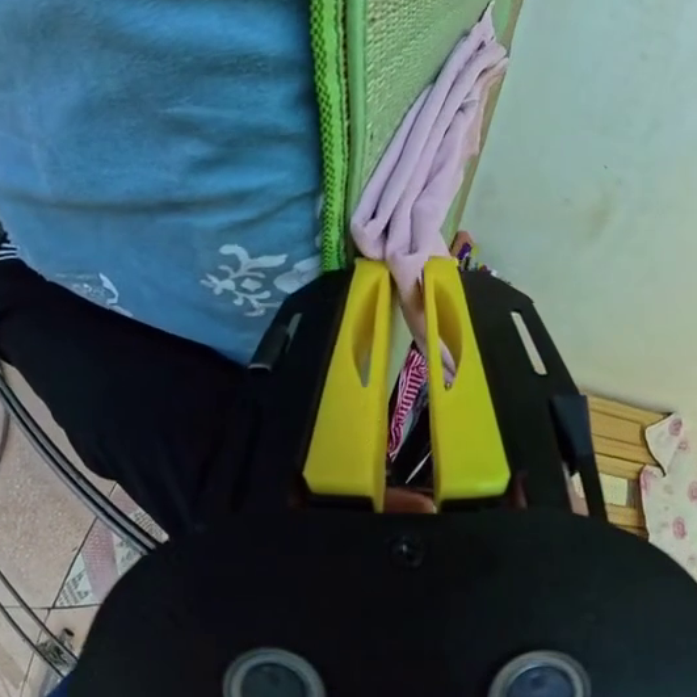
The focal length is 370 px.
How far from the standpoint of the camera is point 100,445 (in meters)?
0.323

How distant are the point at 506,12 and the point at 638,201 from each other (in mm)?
949

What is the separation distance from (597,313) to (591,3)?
1.397 m

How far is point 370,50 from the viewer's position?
0.391 feet

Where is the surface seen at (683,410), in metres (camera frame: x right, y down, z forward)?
(2.229, 0.553, 1.878)

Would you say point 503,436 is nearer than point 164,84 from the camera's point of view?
Yes

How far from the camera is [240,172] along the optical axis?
0.143m

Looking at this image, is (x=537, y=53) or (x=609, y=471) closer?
(x=537, y=53)

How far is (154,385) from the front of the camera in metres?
0.328

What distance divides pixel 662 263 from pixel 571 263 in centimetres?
41.1

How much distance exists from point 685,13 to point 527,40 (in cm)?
52.1

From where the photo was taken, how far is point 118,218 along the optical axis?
18.0 cm

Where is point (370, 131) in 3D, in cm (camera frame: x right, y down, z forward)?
(0.8, -10.3, 15.8)

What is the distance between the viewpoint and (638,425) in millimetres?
1948

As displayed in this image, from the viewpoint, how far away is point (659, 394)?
6.086 ft

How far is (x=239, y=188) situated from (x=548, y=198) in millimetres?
1417

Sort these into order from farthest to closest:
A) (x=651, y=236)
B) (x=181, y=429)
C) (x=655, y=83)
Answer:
1. (x=651, y=236)
2. (x=655, y=83)
3. (x=181, y=429)

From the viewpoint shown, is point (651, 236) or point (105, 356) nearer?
point (105, 356)

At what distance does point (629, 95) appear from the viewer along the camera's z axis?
0.744 m

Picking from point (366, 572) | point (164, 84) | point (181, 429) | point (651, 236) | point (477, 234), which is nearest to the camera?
point (366, 572)

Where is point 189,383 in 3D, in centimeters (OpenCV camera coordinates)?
(-14.9, 3.7, 33.9)

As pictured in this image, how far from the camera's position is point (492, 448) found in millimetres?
70

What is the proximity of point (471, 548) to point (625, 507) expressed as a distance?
2.532m
